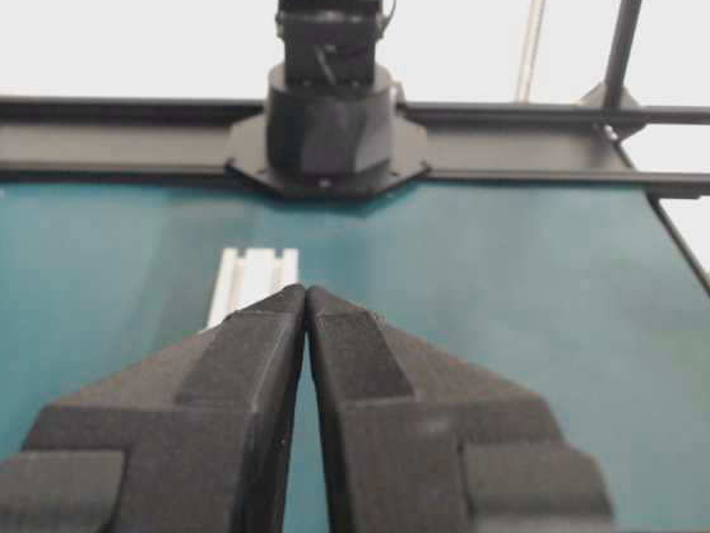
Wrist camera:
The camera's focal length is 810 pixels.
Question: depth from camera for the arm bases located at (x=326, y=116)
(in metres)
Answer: 0.769 metres

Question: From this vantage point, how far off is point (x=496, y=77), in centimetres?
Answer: 143.9 centimetres

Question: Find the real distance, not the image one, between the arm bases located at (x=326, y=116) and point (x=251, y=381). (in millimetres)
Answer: 680 millimetres

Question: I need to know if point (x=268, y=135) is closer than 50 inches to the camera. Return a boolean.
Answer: True

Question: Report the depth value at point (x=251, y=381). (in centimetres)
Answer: 10.8 centimetres

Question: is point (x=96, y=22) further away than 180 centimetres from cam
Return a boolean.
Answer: False

